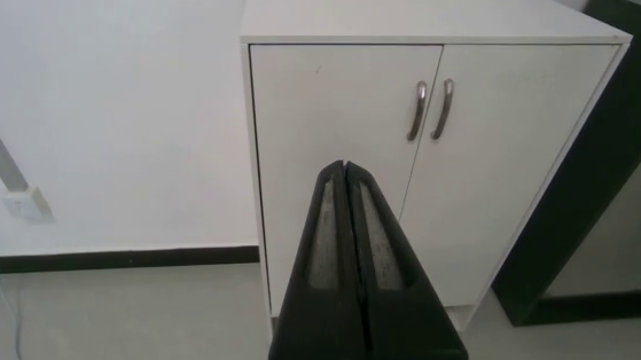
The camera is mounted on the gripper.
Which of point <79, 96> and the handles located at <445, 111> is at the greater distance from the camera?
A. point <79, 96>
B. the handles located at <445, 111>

A

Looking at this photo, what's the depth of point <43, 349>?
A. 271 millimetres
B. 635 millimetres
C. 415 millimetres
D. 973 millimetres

D

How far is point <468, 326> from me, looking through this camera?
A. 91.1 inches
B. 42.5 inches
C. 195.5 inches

B

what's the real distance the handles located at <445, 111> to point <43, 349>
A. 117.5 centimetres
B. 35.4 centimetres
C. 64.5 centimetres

A

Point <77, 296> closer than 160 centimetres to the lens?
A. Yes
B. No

A

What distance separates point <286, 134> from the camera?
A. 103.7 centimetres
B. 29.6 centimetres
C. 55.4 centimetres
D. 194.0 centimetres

C

